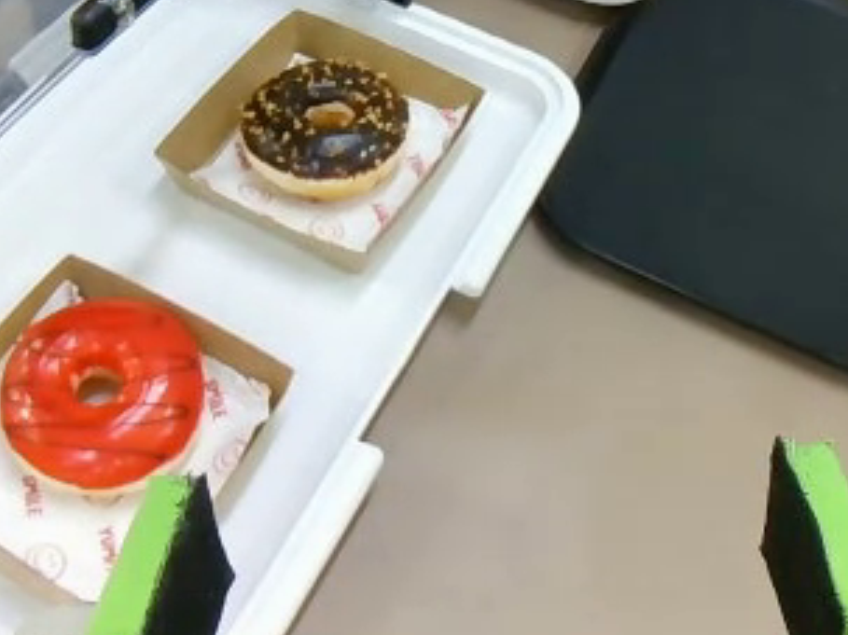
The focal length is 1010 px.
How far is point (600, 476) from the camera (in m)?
0.462
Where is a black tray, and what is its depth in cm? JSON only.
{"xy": [762, 160], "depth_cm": 60.7}
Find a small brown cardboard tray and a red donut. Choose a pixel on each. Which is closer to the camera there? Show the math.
Small brown cardboard tray: pixel (191, 146), depth ≈ 52.3 cm
Red donut: pixel (104, 387), depth ≈ 41.9 cm
Depths: 41.9 < 52.3
Closer: red donut
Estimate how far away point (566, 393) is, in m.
0.488
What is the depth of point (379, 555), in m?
0.424
